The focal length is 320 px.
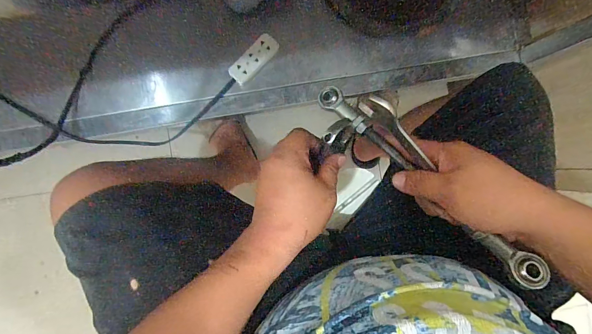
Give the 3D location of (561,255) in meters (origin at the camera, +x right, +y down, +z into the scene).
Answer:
(0.229, 0.076, 0.279)

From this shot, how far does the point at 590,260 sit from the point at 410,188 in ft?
0.496

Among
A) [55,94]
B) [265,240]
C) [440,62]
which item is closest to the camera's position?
[265,240]

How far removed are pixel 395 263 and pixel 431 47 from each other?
0.538m

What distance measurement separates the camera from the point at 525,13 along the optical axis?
0.655m

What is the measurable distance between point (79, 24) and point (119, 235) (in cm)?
46.4

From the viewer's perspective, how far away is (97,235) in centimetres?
38.6

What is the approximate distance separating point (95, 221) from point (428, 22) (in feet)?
2.272

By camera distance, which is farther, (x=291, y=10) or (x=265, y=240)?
(x=291, y=10)

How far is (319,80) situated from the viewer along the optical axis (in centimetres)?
67.3

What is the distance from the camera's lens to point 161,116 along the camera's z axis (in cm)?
64.8

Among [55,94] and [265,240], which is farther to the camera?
[55,94]

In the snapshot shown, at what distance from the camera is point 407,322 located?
0.801 ft

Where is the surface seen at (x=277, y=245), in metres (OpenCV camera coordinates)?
(-0.018, 0.074, 0.307)

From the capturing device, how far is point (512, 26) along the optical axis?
673mm

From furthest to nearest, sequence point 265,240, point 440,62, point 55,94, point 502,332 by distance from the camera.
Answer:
1. point 440,62
2. point 55,94
3. point 265,240
4. point 502,332

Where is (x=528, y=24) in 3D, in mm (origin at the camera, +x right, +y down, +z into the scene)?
(476, -291, 662)

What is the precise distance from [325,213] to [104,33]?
606 mm

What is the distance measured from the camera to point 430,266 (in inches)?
12.56

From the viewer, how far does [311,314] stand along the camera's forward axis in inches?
11.58

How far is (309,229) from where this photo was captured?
316 mm

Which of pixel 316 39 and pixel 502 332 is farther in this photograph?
pixel 316 39

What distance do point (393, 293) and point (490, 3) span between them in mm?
661
